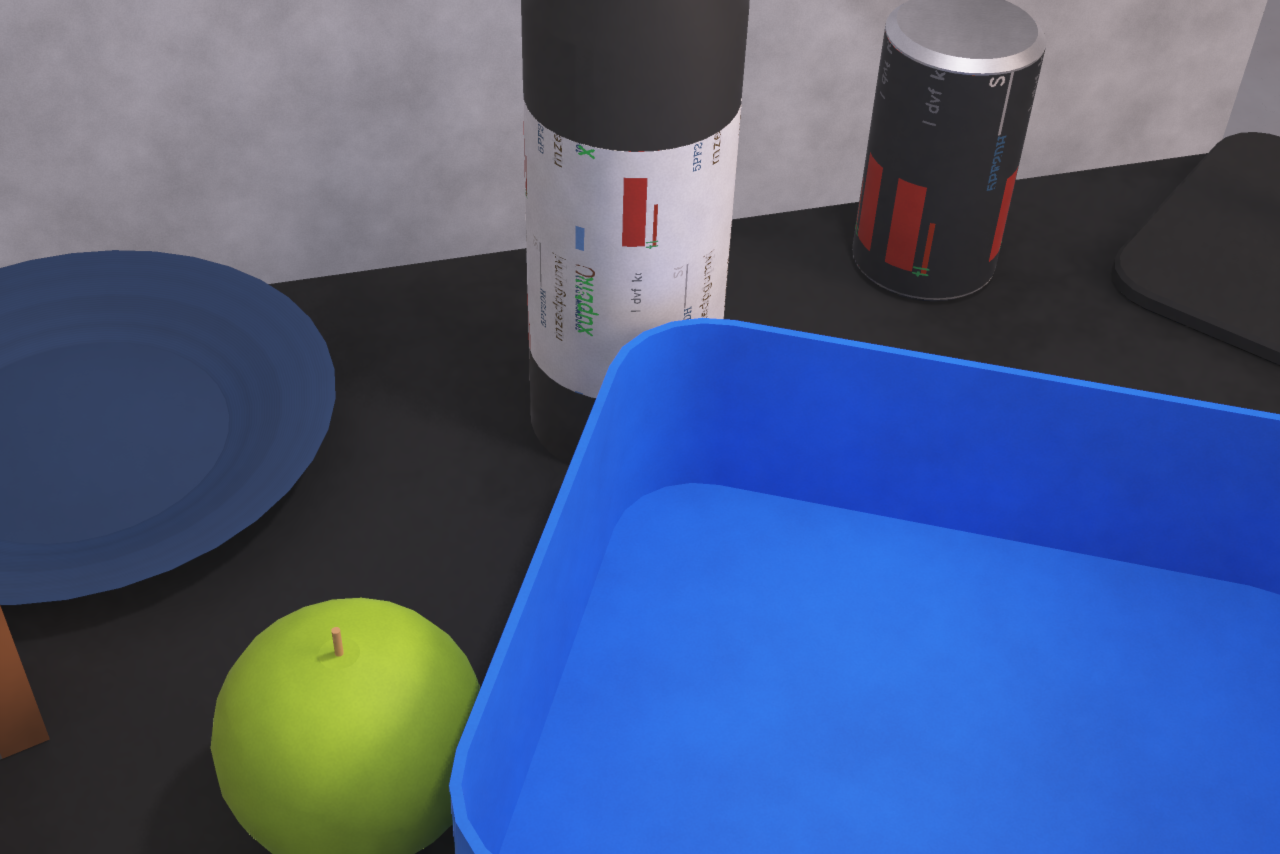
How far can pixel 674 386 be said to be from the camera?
1.893ft

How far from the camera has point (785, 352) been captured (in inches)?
22.12

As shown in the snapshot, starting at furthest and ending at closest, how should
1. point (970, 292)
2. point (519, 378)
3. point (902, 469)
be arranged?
point (970, 292) → point (519, 378) → point (902, 469)

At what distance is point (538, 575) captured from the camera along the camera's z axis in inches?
18.56

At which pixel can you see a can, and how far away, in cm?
[945, 144], 64.9 cm

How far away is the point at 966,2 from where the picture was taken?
66.1cm

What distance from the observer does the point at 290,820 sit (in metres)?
0.443

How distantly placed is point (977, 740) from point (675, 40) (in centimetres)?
25.1

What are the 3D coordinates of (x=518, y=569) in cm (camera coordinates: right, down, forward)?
(-4.5, 5.3, 58.2)

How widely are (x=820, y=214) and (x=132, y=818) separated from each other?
16.66 inches

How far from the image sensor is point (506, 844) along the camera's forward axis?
492mm

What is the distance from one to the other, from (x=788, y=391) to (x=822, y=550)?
0.206 ft

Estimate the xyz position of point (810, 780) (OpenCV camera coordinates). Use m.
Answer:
(0.056, 0.115, 0.513)

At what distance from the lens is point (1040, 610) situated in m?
0.570

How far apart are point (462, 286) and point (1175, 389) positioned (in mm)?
313

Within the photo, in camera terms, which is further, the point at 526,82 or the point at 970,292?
the point at 970,292

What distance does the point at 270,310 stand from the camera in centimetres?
66.1

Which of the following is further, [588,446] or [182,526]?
[182,526]
